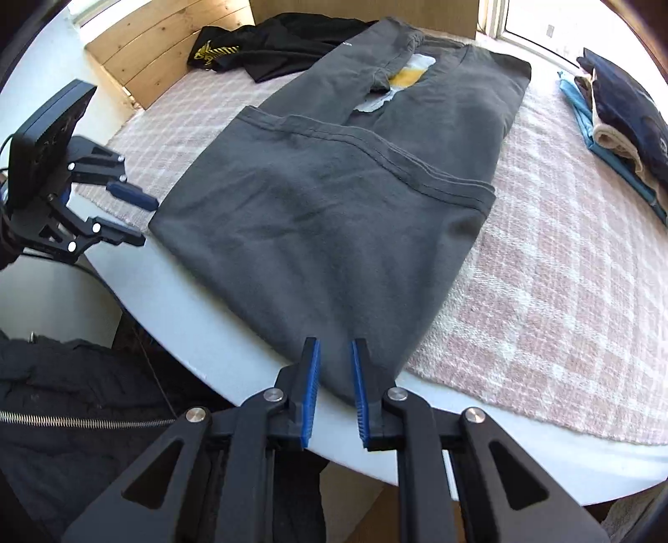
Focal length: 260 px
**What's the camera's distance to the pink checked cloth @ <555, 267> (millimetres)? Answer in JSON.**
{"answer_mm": 129}

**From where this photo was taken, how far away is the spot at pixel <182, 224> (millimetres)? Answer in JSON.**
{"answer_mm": 178}

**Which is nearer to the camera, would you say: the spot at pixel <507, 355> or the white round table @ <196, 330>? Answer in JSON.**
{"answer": "spot at pixel <507, 355>"}

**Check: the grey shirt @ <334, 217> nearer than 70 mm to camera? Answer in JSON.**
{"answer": false}

